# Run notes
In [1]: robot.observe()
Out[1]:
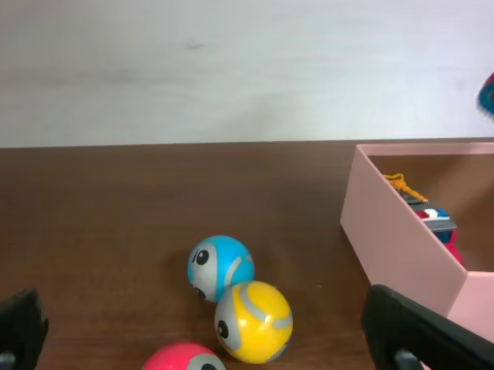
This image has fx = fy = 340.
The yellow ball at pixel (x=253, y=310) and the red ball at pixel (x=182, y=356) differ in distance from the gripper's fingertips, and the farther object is the yellow ball.
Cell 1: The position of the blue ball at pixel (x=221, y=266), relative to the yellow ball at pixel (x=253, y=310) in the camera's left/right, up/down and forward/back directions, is 21 mm left, 21 mm up and 43 mm forward.
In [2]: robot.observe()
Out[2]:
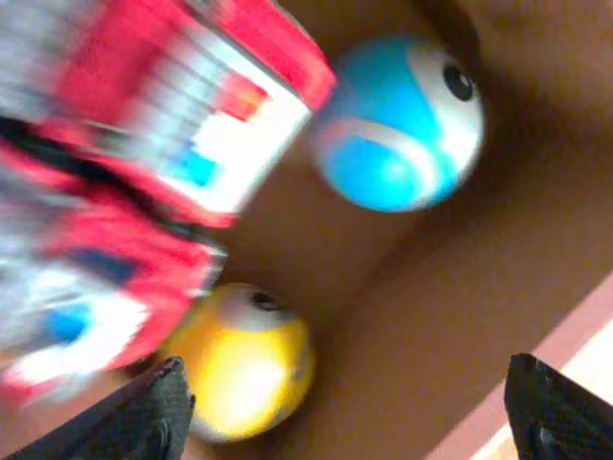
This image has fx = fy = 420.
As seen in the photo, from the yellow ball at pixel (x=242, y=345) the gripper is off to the right.
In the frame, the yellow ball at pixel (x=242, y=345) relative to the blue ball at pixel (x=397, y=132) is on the left.
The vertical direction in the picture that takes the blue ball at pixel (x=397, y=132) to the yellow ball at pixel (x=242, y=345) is down.
